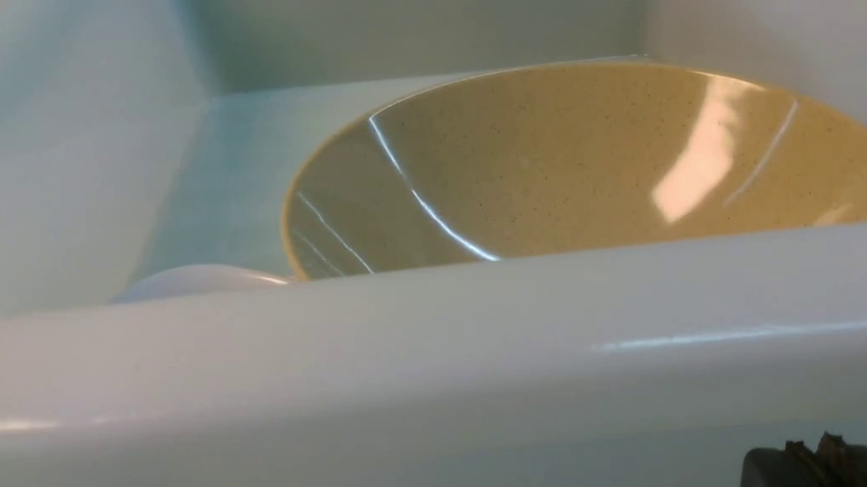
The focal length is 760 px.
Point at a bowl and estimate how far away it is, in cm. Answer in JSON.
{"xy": [570, 156], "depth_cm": 37.0}
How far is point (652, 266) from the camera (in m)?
0.137
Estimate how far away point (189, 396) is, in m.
0.121
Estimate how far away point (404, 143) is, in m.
0.351
